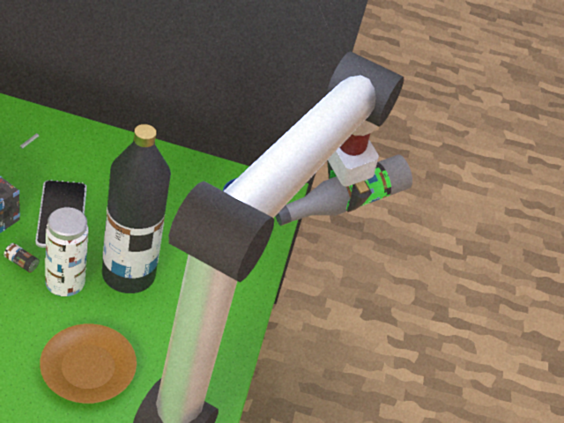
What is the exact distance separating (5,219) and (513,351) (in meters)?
1.44

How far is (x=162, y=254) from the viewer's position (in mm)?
1579

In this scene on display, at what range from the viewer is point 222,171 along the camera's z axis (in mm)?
1744

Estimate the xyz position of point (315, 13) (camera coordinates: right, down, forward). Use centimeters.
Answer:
(6.3, -37.7, 179.1)

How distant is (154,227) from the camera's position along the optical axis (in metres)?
1.42

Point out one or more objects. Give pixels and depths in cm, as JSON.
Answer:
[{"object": "jar", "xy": [66, 251], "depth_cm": 139.8}, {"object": "battery", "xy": [21, 257], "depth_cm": 148.7}, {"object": "plate", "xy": [88, 363], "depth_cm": 140.1}, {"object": "bottle", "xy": [339, 195], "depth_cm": 150.7}]

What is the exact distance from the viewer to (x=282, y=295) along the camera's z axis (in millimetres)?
2426

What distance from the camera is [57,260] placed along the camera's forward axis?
4.639ft

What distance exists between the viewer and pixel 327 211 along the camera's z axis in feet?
4.97

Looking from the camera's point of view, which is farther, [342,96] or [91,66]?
[91,66]

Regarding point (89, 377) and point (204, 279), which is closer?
point (204, 279)

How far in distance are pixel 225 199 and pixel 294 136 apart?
18.4cm

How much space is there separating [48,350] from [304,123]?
0.55 m

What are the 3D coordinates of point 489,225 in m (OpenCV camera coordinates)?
(0.610, 0.040, 2.759)

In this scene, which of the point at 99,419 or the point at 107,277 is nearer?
the point at 99,419

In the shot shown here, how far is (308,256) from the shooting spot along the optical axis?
2.54 m

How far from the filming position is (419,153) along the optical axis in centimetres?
292.3

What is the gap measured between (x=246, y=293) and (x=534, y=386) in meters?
1.12
